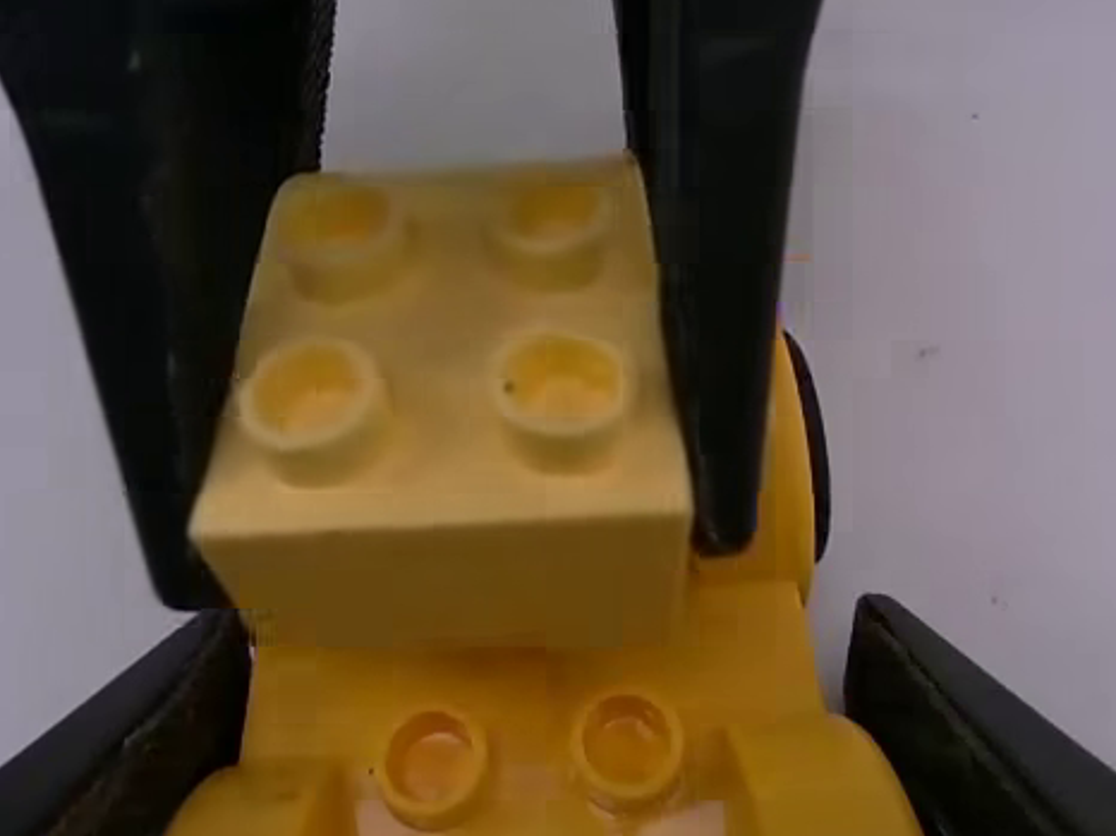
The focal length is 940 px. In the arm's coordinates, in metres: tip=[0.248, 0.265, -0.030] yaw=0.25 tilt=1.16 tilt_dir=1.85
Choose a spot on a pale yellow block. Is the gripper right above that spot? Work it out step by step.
Pale yellow block: pixel (451, 566)
Where the gripper would land: (555, 657)
Error right in the picture ~ -0.005 m
Error up in the picture ~ -0.005 m (as if seen from straight overhead; perspective puts the point's pixel above the landing spot)
Picture right, in the arm's axes = (cos(yaw), sin(yaw)) = (cos(0.25), sin(0.25)) = (0.969, 0.247)
Picture up, in the arm's axes = (-sin(yaw), cos(yaw)) = (-0.247, 0.969)
Move = error right * picture right + error up * picture up = -0.005 * (0.969, 0.247) + (-0.005) * (-0.247, 0.969) = (-0.004, -0.006) m
Target = tip + move = (0.248, 0.265) + (-0.004, -0.006) = (0.244, 0.259) m
Distance to move = sqrt((-0.004)**2 + (-0.006)**2) = 0.007 m
Lined up (within 0.02 m)? 0.007 < 0.02, so yes
